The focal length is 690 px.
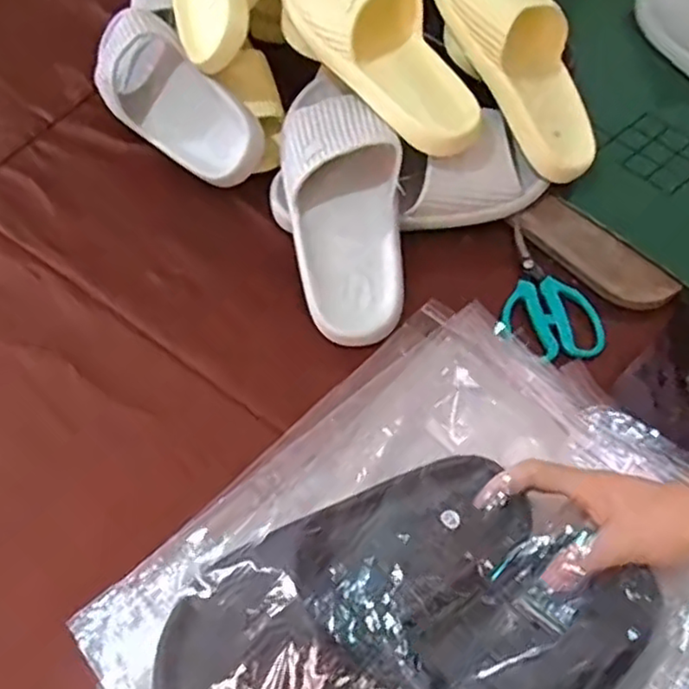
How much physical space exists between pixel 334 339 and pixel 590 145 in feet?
1.033

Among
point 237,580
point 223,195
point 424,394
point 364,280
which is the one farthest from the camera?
point 223,195

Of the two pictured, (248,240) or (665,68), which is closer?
(248,240)

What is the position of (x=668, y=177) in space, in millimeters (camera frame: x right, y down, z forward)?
(328, -170, 702)

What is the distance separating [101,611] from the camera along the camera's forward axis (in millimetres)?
485

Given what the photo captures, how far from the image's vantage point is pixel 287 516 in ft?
1.696

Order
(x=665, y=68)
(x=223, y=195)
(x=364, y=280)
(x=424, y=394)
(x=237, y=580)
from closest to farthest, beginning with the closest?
(x=237, y=580) → (x=424, y=394) → (x=364, y=280) → (x=223, y=195) → (x=665, y=68)

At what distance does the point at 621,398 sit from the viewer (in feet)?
3.314

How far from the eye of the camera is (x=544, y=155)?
65.2cm

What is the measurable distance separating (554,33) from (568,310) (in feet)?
0.861

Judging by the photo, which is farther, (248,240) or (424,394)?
(248,240)

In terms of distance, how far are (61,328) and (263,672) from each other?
1.228ft

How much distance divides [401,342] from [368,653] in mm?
278

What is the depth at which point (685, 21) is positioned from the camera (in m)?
0.773

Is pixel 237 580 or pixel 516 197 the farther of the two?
pixel 516 197

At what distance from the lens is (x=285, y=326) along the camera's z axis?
2.063 ft

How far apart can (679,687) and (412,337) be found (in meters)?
0.314

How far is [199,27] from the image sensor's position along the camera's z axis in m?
0.687

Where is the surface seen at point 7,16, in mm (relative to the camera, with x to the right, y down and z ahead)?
(-432, -421, 873)

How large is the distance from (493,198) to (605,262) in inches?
4.73

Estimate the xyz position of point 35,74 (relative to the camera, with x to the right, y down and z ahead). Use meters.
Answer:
(-0.370, -0.323, 0.817)

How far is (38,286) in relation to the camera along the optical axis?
0.660m

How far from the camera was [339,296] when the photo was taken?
0.624 metres
